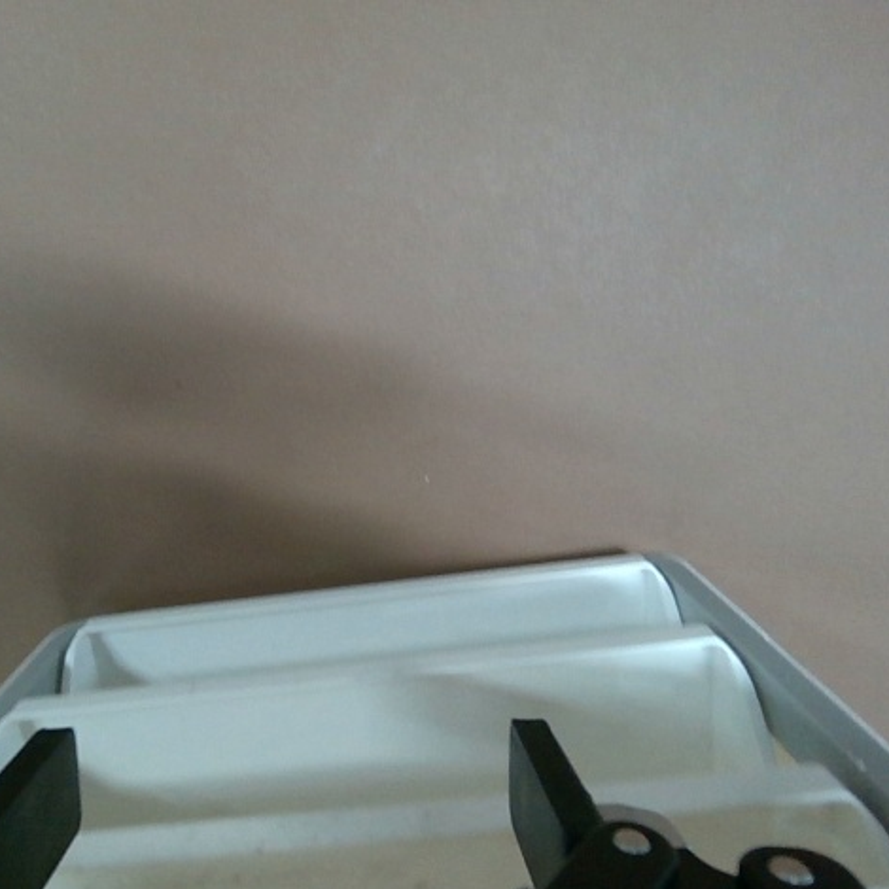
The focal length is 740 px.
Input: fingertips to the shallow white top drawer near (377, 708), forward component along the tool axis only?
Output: 82 mm.
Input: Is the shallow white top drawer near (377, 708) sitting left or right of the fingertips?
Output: Right.
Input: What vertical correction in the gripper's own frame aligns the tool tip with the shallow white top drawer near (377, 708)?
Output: Down by 29 mm.
